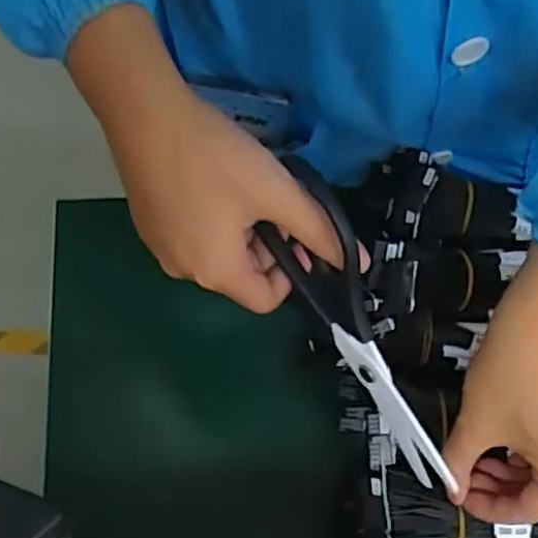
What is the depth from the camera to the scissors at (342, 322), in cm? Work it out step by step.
Opposite edges: (284, 155), (455, 492)
Physical span across the line of sight: about 19.4 cm
Span in pixels = sqrt((455 - 284)^2 + (492 - 155)^2) = 378 px
Focal length: about 720 px
Depth = focal length * physical span / span in pixels = 720 * 19.4 / 378 = 37.0 cm
